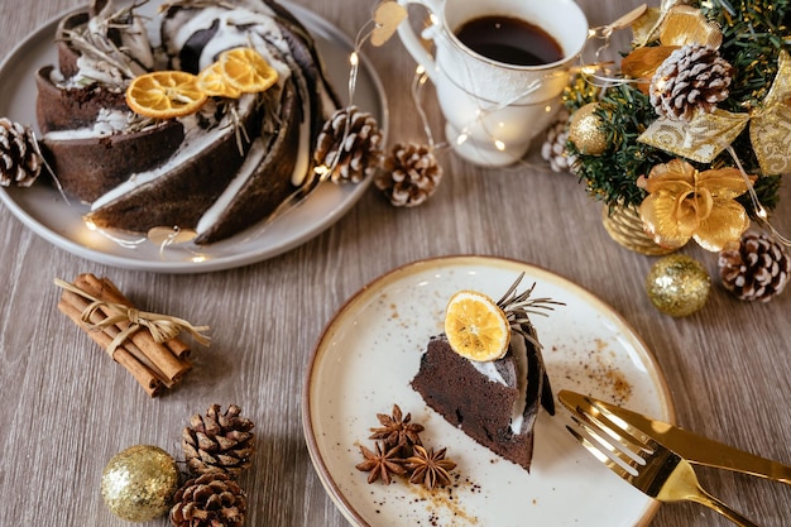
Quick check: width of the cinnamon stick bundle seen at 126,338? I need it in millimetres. approximately 33 mm
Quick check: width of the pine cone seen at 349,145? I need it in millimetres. approximately 52 mm
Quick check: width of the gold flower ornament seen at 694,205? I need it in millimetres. approximately 62 mm
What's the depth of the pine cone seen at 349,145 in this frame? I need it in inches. approximately 31.5 in
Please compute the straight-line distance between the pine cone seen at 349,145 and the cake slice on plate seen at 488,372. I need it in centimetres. approximately 19.6 cm
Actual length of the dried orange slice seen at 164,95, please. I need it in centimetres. approximately 5.1 cm
